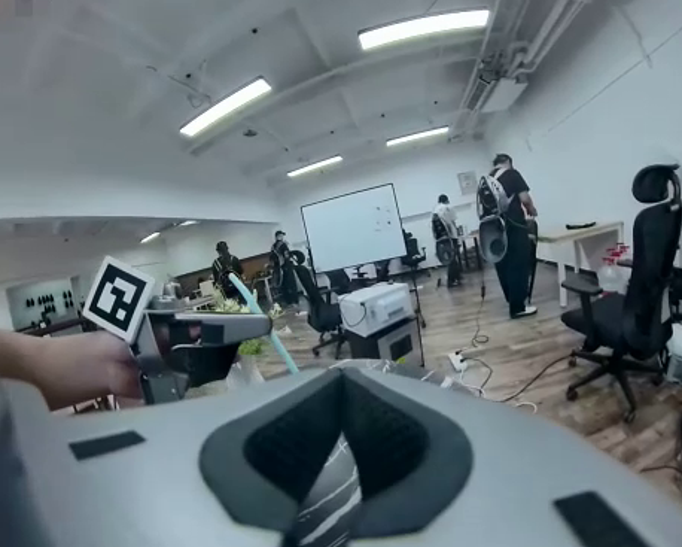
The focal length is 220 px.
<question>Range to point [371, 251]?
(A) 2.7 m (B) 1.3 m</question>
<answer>(A)</answer>
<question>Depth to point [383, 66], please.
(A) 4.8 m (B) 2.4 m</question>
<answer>(B)</answer>
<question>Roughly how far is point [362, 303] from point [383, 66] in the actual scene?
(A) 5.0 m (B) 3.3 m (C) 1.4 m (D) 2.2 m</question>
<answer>(B)</answer>
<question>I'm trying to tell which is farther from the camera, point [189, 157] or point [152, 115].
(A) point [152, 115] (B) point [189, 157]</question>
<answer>(B)</answer>
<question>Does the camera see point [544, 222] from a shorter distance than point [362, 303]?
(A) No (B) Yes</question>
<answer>(A)</answer>
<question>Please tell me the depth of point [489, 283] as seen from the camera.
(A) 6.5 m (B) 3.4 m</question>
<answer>(B)</answer>
